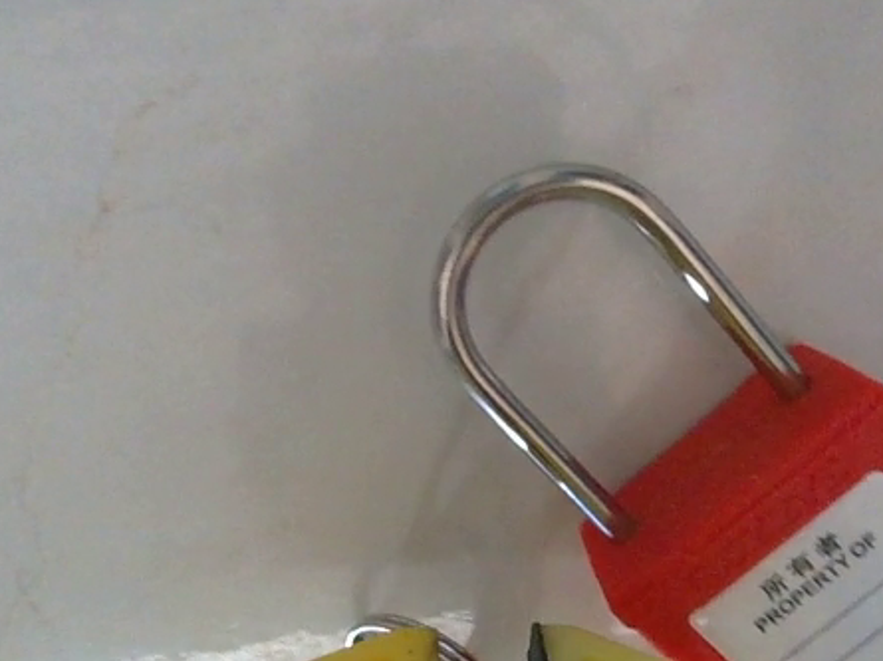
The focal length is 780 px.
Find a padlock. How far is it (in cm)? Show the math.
Pixel: (820, 564)
Opposite edges: (592, 564), (847, 365)
Span in the image = sqrt((847 - 592)^2 + (564 - 365)^2) = 323 px
Real span ≈ 3.8 cm
Depth = focal length * real span / span in the image = 780 * 3.8 / 323 = 9.2 cm
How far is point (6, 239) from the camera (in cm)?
9.2
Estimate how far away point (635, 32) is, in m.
0.090
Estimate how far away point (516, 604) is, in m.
0.110
